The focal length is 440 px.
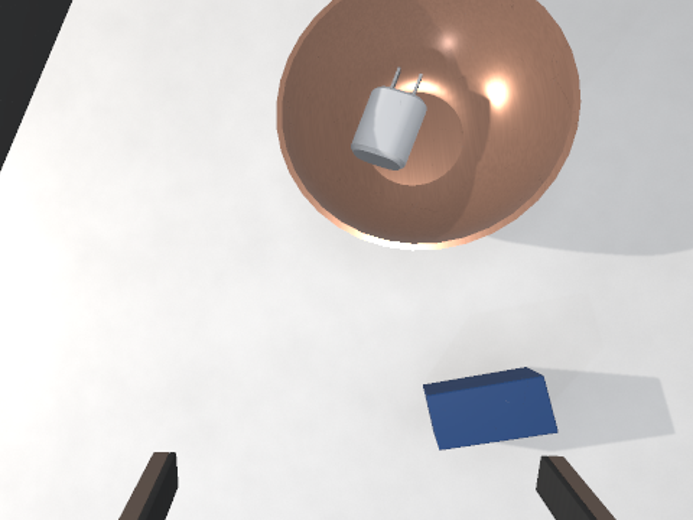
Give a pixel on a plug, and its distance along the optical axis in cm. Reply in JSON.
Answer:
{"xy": [389, 126], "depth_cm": 23.6}

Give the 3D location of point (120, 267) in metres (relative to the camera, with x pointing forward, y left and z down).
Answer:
(0.276, 0.149, 0.005)

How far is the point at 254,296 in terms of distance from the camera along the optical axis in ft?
0.874

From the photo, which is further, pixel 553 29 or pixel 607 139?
pixel 607 139

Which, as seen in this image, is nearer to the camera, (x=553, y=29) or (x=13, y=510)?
(x=553, y=29)

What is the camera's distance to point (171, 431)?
0.867 ft

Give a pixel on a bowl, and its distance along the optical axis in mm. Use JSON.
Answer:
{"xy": [468, 130], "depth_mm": 259}

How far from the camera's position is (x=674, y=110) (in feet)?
0.834

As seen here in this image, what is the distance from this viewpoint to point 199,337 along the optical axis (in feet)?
0.877

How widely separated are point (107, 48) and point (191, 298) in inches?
7.23

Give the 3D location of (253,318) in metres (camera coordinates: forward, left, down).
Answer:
(0.265, 0.058, 0.036)

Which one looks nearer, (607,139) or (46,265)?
(607,139)

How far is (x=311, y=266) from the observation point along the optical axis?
0.265 meters

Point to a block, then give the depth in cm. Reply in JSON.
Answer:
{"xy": [490, 408], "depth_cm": 22.3}

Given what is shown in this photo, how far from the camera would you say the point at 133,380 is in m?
0.269

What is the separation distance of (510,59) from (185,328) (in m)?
0.240

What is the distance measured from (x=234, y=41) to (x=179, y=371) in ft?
0.708

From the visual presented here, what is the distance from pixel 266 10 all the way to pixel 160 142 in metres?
0.109

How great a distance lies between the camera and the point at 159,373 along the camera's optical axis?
0.879ft

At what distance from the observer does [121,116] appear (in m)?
0.284
